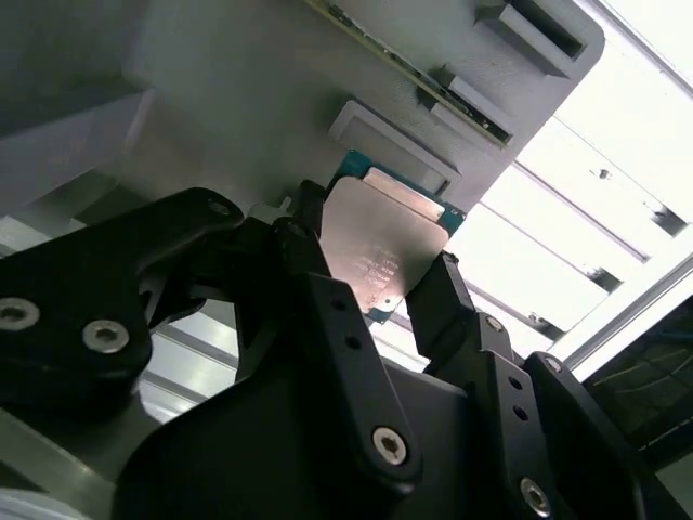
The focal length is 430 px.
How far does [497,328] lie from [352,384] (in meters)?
0.066

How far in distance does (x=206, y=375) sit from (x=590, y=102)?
24.5 centimetres

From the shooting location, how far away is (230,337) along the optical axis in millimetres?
241

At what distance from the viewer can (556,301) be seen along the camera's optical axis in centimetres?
22.9

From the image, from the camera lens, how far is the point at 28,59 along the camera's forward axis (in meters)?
0.169

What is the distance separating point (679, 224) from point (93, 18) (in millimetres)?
275

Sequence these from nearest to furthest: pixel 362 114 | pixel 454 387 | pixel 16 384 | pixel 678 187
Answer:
1. pixel 16 384
2. pixel 454 387
3. pixel 362 114
4. pixel 678 187

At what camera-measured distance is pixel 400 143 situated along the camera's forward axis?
17.3 cm

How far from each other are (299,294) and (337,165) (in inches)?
4.40

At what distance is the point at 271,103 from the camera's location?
0.576 feet

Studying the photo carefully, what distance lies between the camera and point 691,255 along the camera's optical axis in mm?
214

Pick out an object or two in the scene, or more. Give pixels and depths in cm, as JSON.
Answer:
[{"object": "cpu", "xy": [380, 238], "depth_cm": 13.9}]

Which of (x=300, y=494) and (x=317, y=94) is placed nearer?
(x=300, y=494)

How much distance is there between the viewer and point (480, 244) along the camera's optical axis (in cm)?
21.3

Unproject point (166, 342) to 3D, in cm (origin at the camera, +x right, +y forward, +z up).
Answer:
(-10.2, 24.4, -4.9)

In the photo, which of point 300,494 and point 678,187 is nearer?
point 300,494

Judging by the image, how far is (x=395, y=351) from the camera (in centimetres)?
24.8

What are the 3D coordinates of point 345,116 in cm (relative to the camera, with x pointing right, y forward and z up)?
(0.0, 16.7, 5.5)
